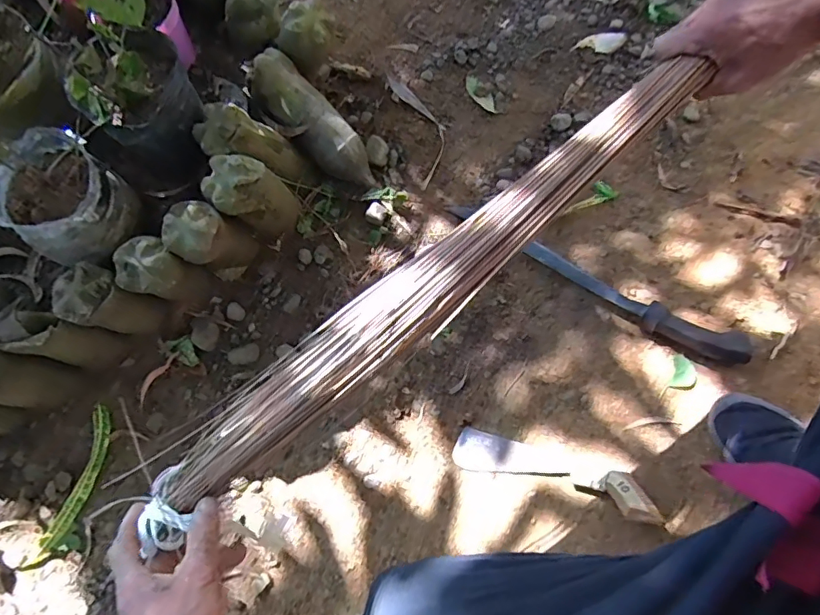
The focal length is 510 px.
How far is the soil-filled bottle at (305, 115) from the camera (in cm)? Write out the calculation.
Opposite edges: (253, 59), (373, 187)
Actual span across the line of sight ≈ 32.0 cm
Span in the image = √((373 - 253)² + (187 - 59)²) = 175 px
Distance = focal length · actual span / span in the image = 510 · 32.0 / 175 = 93.3 cm
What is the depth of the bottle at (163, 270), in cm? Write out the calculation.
Opposite edges: (112, 258), (212, 280)
Actual span across the line of sight ≈ 16.8 cm
Span in the image = √((212 - 112)² + (280 - 258)²) = 102 px
Distance = focal length · actual span / span in the image = 510 · 16.8 / 102 = 84.0 cm
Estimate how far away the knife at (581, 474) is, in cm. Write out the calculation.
Opposite edges: (451, 453), (664, 518)
Actual span across the line of sight ≈ 32.1 cm
Span in the image = √((664 - 451)² + (518 - 453)²) = 223 px
Distance = focal length · actual span / span in the image = 510 · 32.1 / 223 = 73.4 cm
